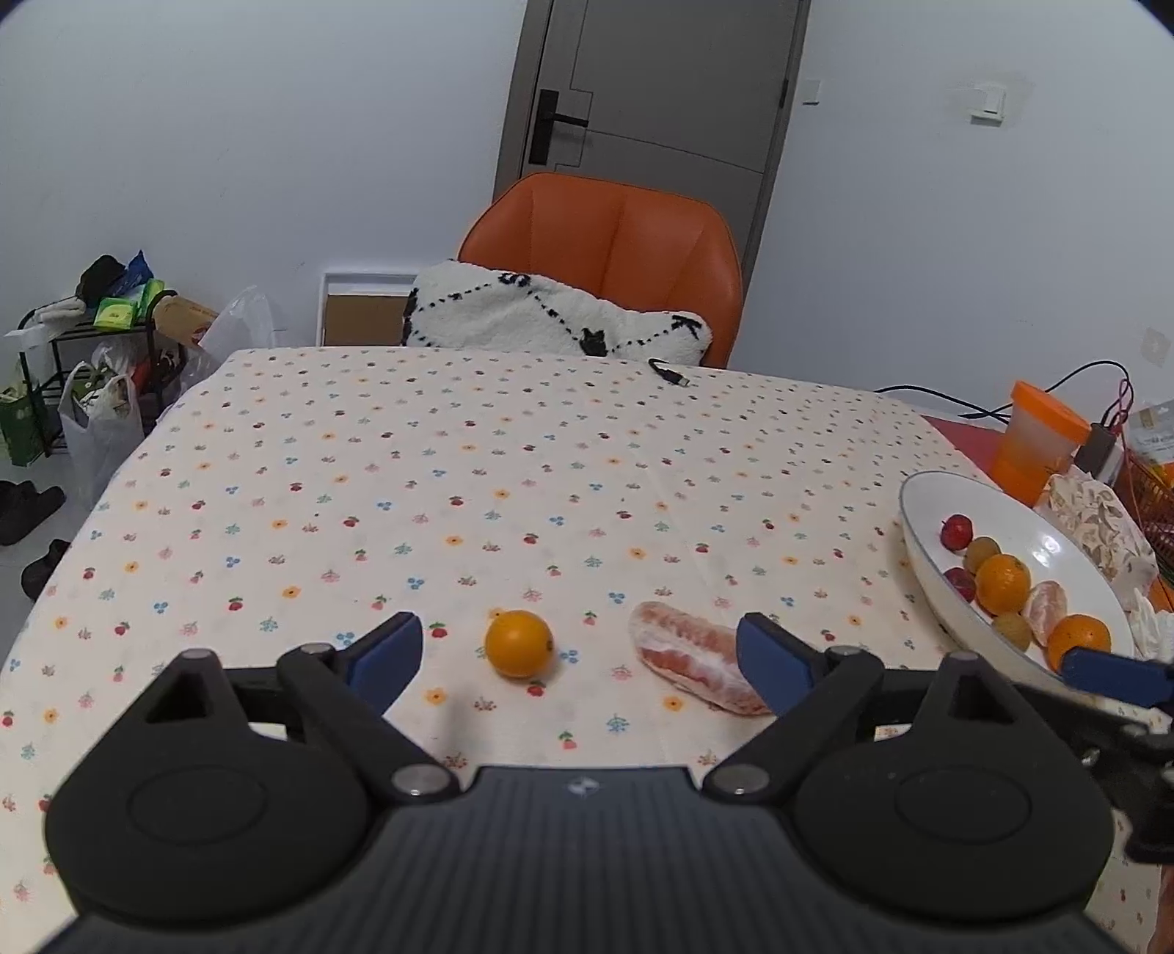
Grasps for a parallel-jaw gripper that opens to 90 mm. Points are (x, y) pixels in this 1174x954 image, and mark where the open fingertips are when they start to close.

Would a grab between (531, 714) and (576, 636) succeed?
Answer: No

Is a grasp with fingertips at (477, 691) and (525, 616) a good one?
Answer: Yes

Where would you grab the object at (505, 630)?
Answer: [[457, 649], [577, 666]]

